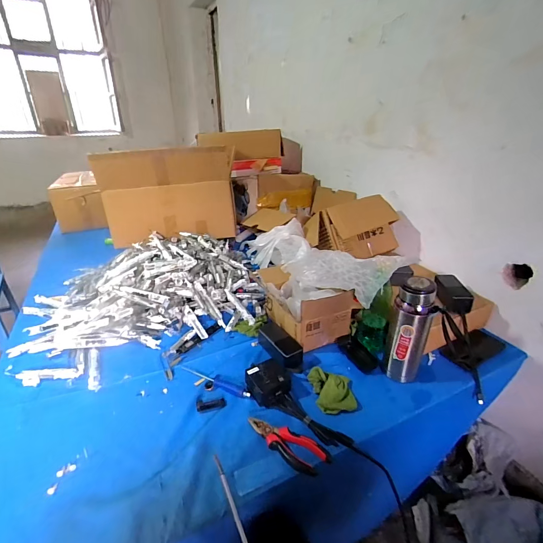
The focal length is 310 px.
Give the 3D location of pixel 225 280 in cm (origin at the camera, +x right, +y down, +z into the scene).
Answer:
(-14.3, 2.8, 98.1)

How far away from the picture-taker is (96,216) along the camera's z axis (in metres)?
1.52

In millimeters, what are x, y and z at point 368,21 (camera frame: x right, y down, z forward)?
(323, -836, 1045)

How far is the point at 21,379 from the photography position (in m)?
0.70

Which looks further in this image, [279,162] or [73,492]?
[279,162]

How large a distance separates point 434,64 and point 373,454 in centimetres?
109.0

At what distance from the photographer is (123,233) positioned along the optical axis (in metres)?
1.20

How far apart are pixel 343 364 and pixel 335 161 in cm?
89.6

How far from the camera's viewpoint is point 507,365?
781 millimetres

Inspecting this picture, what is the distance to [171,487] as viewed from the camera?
49.9cm

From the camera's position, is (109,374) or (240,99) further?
(240,99)

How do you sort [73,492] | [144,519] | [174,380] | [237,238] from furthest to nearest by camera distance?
[237,238], [174,380], [73,492], [144,519]

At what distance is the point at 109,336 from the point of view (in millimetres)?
808

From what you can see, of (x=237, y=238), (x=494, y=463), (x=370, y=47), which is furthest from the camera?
(x=237, y=238)

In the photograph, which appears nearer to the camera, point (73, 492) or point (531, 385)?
point (73, 492)

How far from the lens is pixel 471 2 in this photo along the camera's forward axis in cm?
75.3

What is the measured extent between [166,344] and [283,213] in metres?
0.66

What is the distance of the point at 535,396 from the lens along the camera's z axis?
2.504ft

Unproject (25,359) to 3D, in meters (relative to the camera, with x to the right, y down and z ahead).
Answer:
(-0.609, 0.219, 0.776)

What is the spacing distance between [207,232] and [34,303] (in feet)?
1.98

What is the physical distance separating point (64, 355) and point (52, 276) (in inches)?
21.94

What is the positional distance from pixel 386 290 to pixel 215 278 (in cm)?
49.5

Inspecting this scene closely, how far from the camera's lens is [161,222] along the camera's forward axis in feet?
3.92
